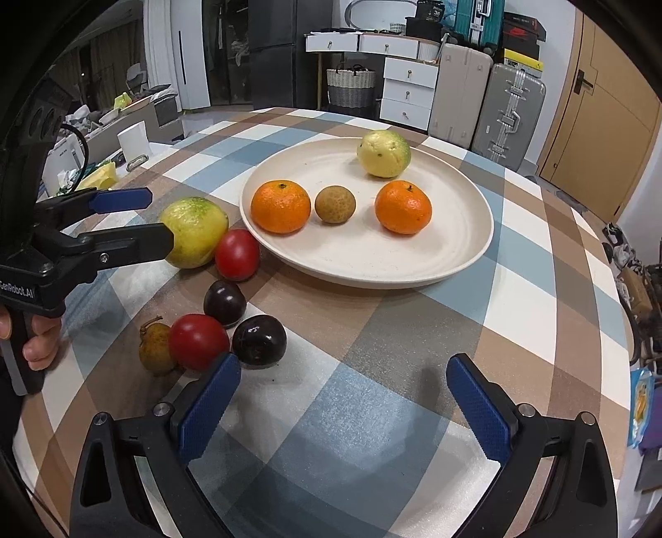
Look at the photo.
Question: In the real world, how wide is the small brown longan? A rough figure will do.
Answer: around 32 mm

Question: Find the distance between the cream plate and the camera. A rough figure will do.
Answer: around 180 mm

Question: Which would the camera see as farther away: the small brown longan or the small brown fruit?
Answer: the small brown longan

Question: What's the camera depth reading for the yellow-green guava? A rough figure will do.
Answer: around 218 mm

